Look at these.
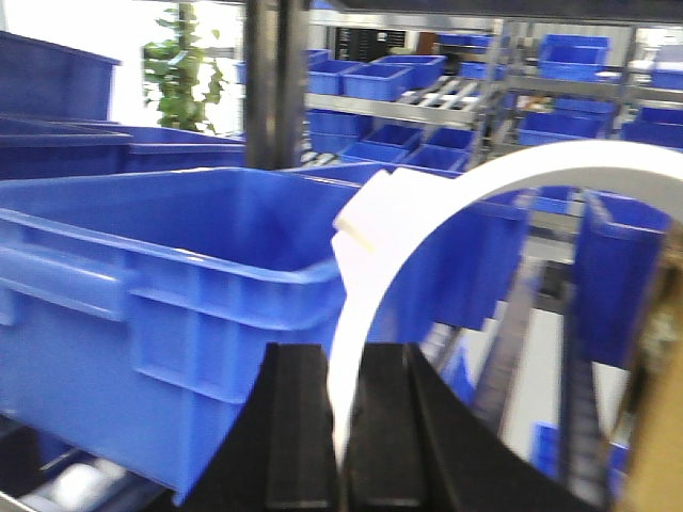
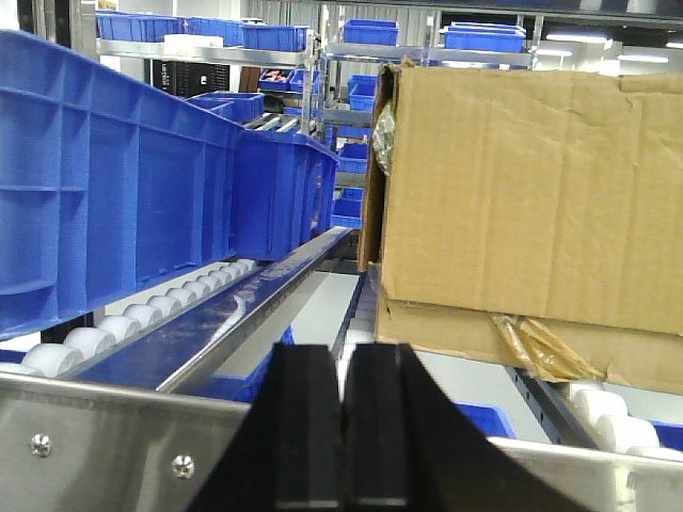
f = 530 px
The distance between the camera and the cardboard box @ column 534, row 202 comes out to 343 millimetres.
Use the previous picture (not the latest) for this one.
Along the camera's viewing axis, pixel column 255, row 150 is 1020 millimetres out.
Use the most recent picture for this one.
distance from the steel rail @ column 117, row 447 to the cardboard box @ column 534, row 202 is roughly 271 millimetres
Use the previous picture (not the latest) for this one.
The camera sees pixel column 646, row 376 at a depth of 342 millimetres.
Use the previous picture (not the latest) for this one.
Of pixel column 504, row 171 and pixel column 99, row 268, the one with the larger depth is pixel column 99, row 268.
